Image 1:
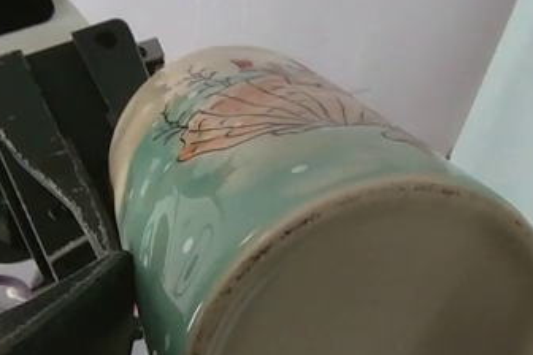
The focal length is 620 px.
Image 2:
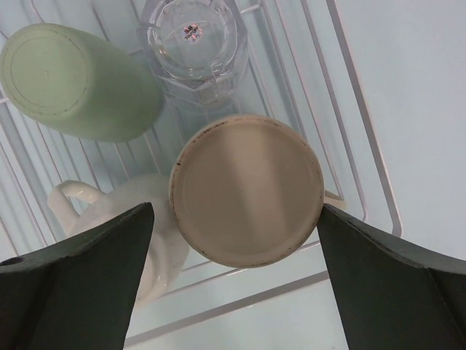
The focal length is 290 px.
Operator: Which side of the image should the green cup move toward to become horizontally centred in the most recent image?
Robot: Right.
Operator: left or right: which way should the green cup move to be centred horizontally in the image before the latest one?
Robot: Left.
